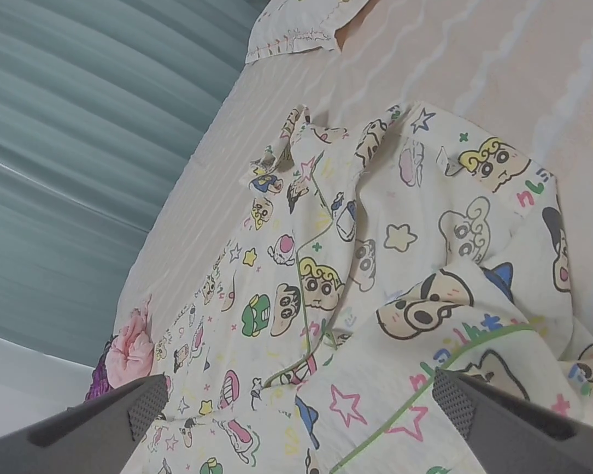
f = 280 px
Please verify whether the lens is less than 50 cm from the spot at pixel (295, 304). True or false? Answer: True.
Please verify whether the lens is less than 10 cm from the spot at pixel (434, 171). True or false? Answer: False.
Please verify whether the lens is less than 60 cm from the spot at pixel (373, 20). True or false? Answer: True.
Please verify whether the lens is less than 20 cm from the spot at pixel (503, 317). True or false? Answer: True.
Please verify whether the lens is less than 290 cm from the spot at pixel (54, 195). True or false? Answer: True.
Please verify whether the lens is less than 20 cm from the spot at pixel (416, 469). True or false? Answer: True.
